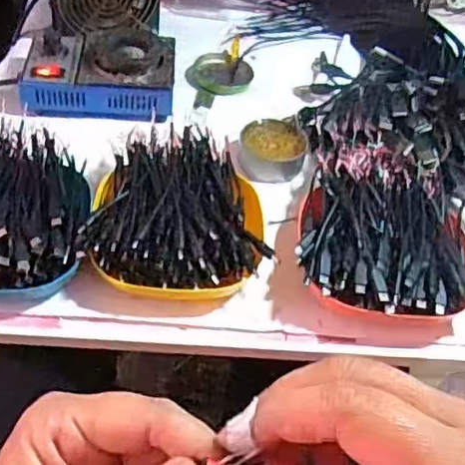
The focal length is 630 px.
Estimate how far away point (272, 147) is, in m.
0.581
